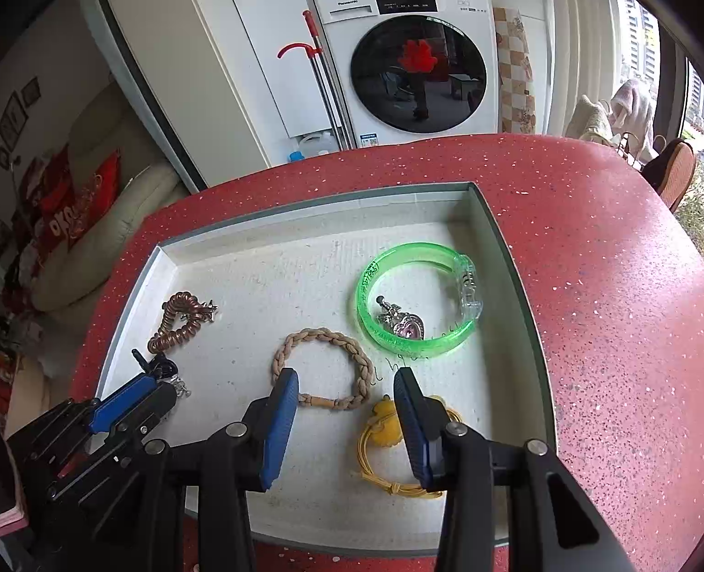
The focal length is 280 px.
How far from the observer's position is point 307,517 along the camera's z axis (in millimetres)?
108

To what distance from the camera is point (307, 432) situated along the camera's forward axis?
13.5 cm

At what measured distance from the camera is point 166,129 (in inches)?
26.92

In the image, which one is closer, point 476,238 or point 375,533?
point 375,533

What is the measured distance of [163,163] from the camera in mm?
812

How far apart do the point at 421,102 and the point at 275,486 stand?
1.15 metres

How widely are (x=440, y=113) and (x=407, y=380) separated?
1.11 meters

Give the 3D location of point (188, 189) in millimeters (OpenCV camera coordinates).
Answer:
(-649, -397, 951)

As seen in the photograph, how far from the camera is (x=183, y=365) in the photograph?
0.18m

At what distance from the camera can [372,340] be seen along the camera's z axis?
0.525 feet

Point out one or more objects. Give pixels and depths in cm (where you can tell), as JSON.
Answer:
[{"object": "green bangle", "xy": [416, 297]}, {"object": "braided tan bracelet", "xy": [325, 368]}, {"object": "red speckled table", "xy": [605, 313]}, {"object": "pink heart pendant", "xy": [405, 325], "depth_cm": 15.1}, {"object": "bead", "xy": [382, 421], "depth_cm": 12.4}, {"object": "shallow white tray", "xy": [315, 208], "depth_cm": 20.6}]

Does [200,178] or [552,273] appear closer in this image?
[552,273]

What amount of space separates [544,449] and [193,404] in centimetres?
19.6

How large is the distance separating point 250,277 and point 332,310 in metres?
0.08

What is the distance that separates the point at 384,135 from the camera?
101.2cm

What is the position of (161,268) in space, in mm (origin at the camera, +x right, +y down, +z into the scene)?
(-189, -21, 235)

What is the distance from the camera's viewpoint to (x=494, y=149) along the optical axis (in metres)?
0.27

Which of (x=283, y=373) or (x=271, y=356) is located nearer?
(x=283, y=373)
